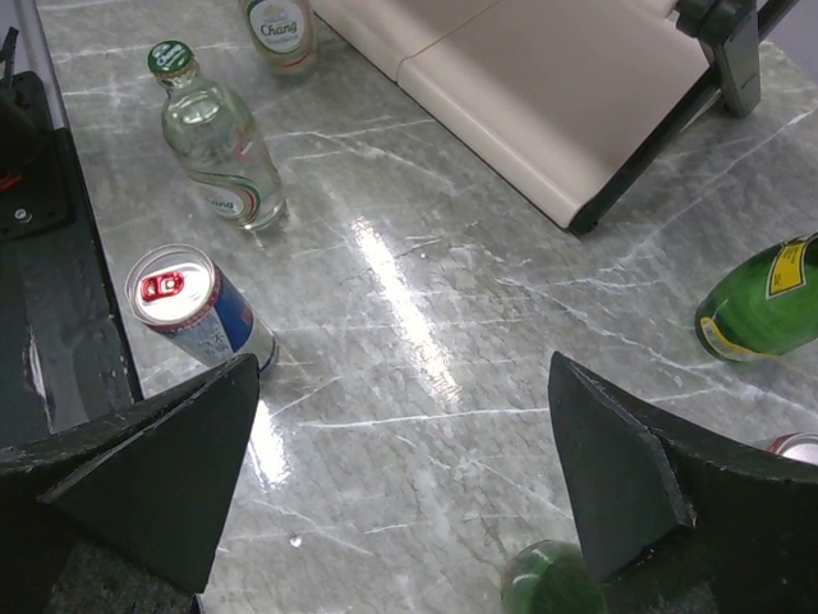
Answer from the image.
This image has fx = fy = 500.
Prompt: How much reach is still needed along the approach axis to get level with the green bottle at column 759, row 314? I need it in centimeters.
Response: Roughly 12.8 cm.

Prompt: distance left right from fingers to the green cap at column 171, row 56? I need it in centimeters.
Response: Left 14.8 cm.

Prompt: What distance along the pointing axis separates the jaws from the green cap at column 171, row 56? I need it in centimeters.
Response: Roughly 23.0 cm.

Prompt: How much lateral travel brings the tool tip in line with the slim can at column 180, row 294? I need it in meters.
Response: Left 0.131 m.

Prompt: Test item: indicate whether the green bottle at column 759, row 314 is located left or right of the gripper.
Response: Right.

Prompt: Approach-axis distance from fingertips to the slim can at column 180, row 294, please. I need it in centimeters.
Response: Roughly 10.4 cm.

